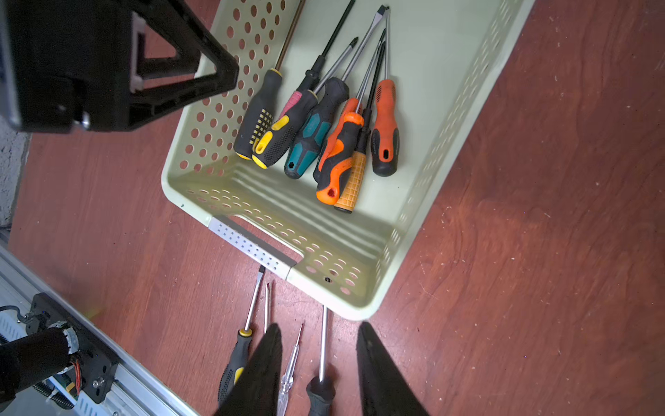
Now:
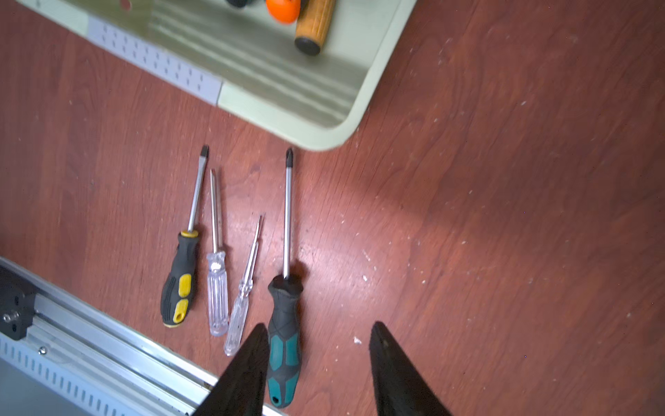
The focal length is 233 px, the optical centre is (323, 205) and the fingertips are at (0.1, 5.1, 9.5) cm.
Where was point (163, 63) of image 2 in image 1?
[253, 250]
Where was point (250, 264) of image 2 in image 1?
[292, 364]
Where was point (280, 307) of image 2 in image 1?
[316, 409]
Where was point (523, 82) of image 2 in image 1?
[510, 242]
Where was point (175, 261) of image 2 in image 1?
[232, 355]
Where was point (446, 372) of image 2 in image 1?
out of view
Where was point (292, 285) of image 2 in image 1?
[326, 391]
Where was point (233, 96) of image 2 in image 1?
[297, 277]
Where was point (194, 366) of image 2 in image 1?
out of view
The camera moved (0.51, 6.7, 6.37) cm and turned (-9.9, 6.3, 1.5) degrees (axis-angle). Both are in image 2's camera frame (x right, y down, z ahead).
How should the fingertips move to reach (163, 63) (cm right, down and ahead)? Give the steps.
Match in image 1: (253, 250)
Lens distortion: small, but non-square pixels can throw off triangulation
Depth by eye: about 10.9 cm
Right of the camera: about -7.5 cm
Down from the camera: about -6.2 cm
Offset = (right, down, depth) - fingertips = (-7.5, -6.2, 10.9) - (0.1, 5.1, 9.5) = (-7.6, -11.3, 1.4) cm
Between the fingers? no
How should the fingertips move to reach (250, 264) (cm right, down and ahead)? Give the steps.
Match in image 1: (292, 364)
Lens distortion: small, but non-square pixels can throw off triangulation
Depth by eye: about 20.9 cm
Right of the camera: about -6.5 cm
Down from the camera: about 4.9 cm
Offset = (right, down, depth) - fingertips = (-6.5, 4.9, 20.9) - (0.1, 5.1, 9.5) = (-6.6, -0.2, 11.4) cm
Between the fingers? no
